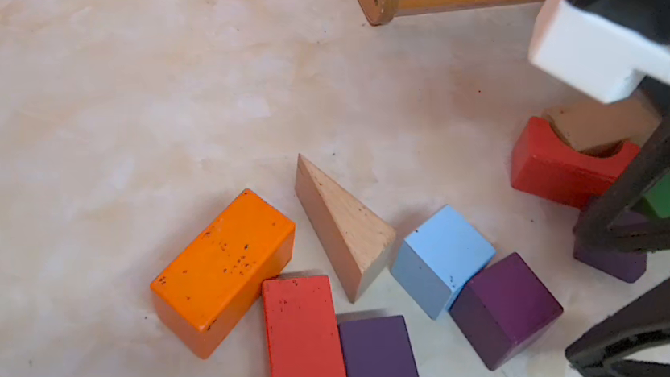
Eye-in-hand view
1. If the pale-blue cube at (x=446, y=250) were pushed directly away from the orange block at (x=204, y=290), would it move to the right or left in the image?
right
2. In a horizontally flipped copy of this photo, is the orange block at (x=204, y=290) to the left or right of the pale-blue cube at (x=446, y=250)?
right
